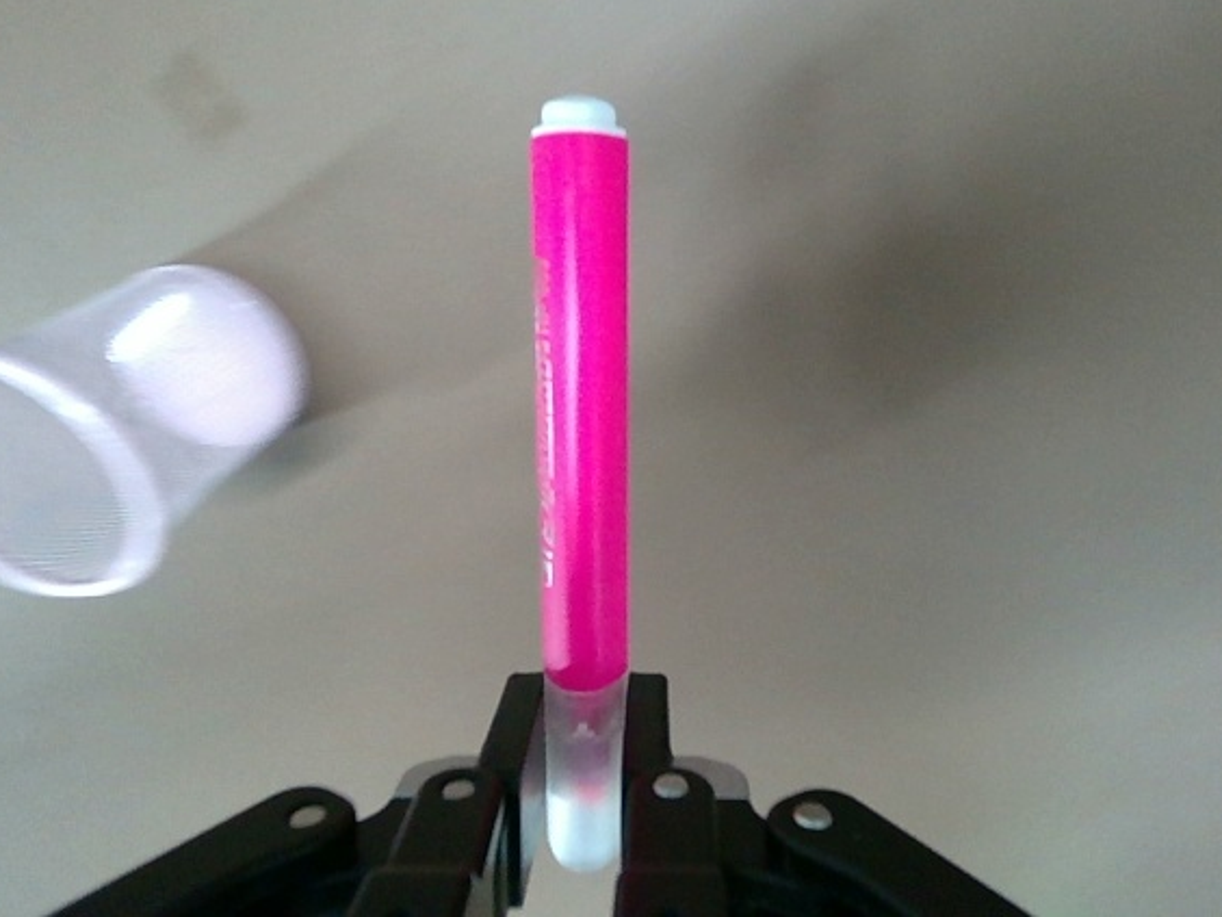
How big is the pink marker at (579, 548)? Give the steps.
Physical size ≈ 13.2 cm
Endpoints: (579, 98), (579, 868)
Size in pixels = 868 - 98 = 770 px
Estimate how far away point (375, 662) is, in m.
0.414
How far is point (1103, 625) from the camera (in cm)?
33.1
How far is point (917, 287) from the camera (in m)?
0.276
